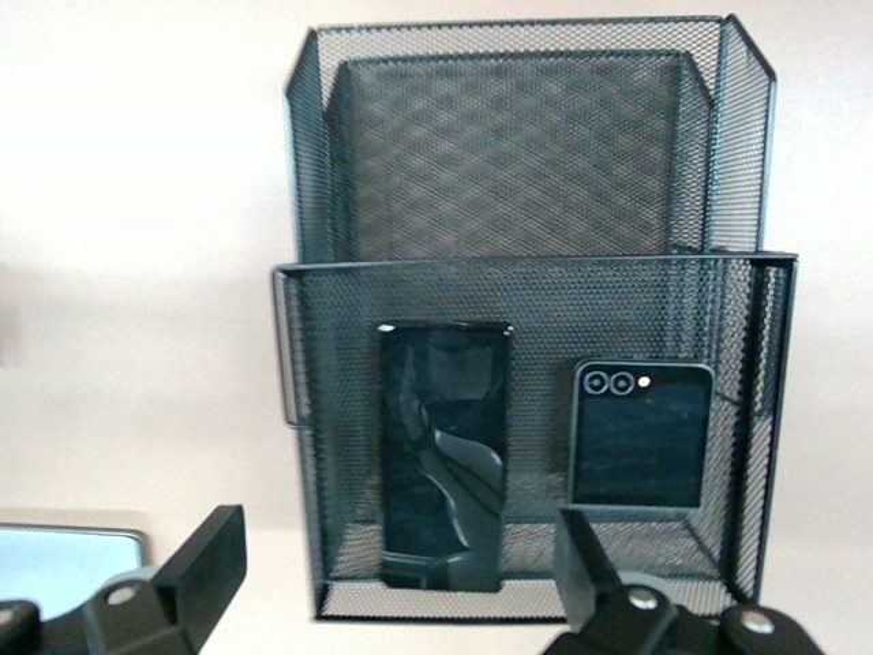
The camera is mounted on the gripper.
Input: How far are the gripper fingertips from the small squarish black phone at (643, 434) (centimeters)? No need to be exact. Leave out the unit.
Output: 17
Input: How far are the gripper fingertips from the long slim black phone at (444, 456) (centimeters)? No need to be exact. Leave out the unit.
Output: 12
